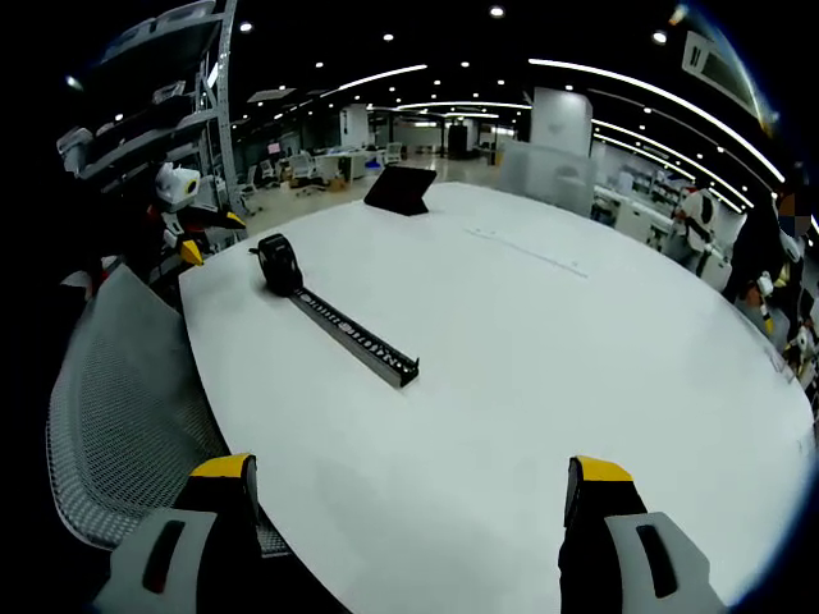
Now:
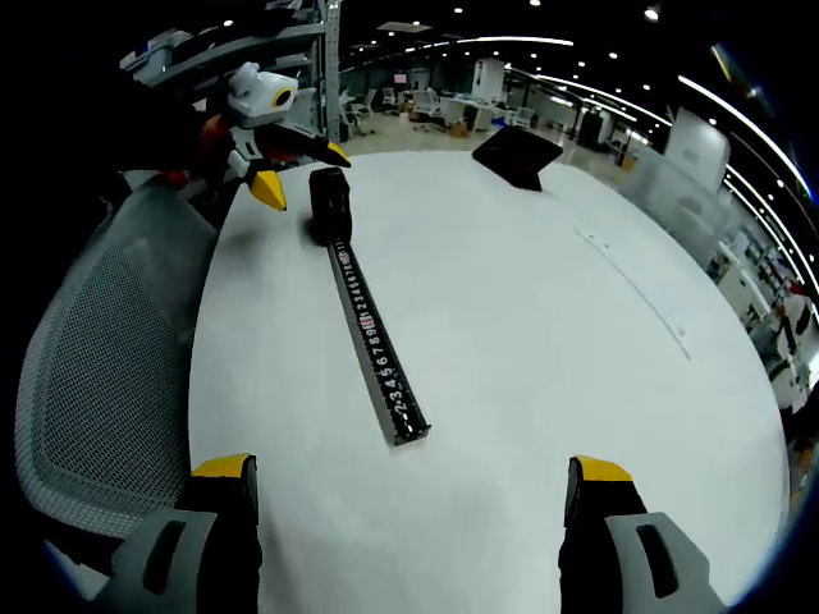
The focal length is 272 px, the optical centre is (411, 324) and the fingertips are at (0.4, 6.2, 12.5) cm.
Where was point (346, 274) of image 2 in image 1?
[314, 307]
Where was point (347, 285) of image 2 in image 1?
[319, 313]
